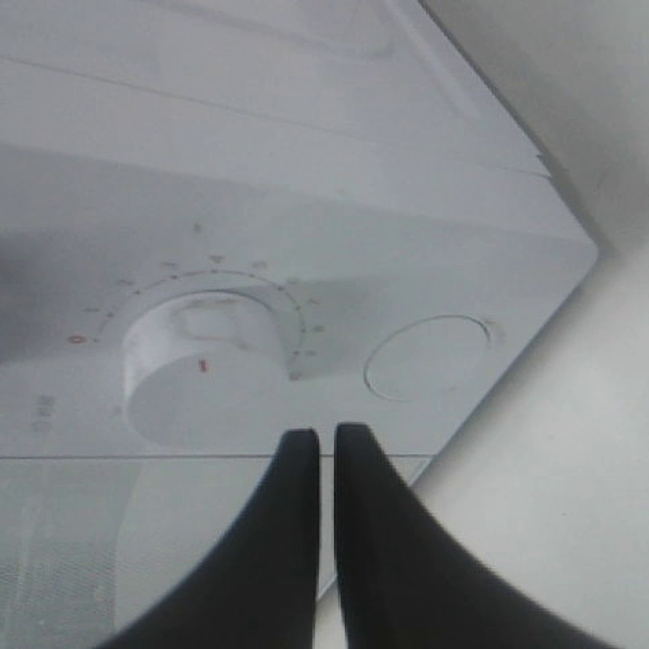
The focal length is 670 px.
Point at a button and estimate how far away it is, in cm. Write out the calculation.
Location: (427, 357)
Edges: (367, 385), (488, 337)
Size in pixels = √((488 − 367)² + (385 − 337)²) = 130 px
Actual size ≈ 3.6 cm
Depth = focal length × actual size ÷ size in pixels = 670 × 3.6 ÷ 130 = 18.6 cm
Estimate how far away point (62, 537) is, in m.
0.21
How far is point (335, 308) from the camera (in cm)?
16.3
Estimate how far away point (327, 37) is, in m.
0.22
